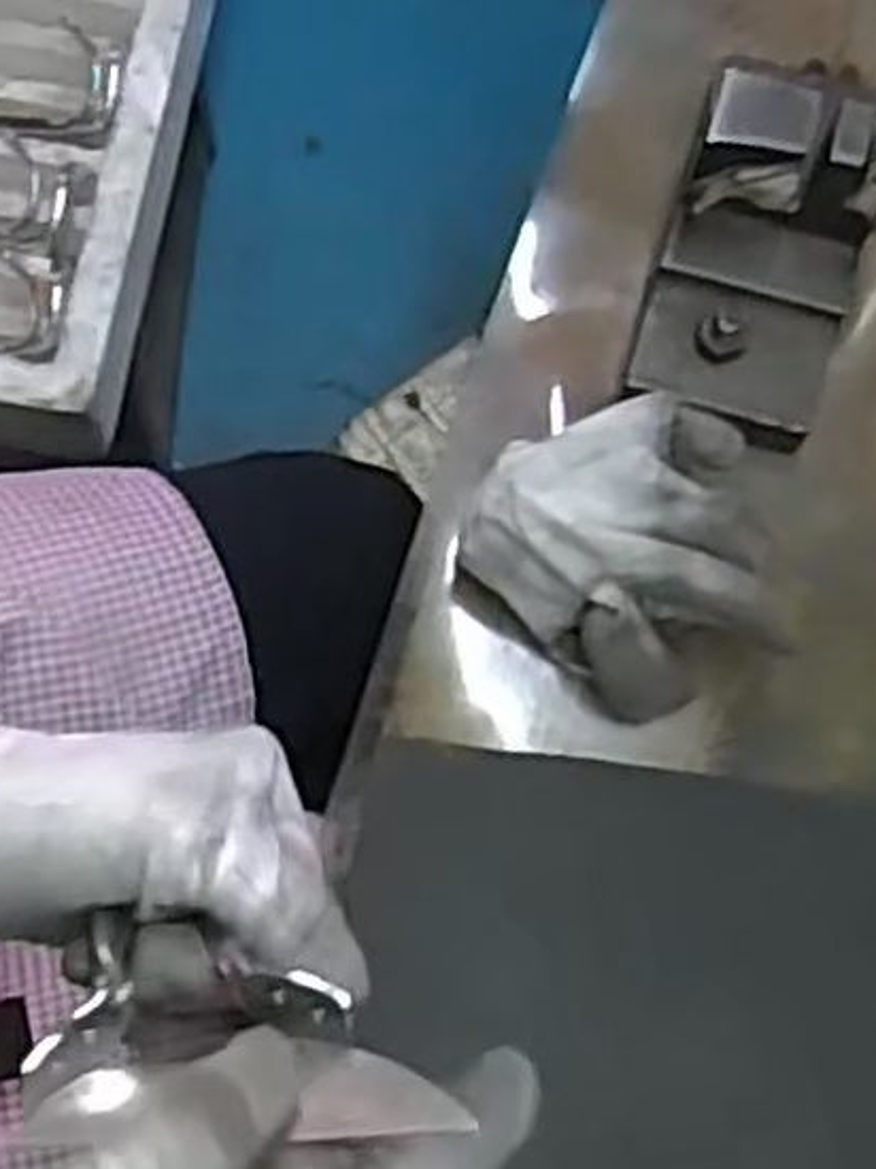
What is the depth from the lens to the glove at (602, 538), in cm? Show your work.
Edges: (458, 562), (747, 450)
Actual size parallel to the image plane ≈ 9.6 cm
Size in the image = √((747 - 458)² + (562 - 450)²) = 310 px
Focal length ≈ 1530 px
Depth = focal length · actual size / size in the image = 1530 · 9.6 / 310 = 47.4 cm
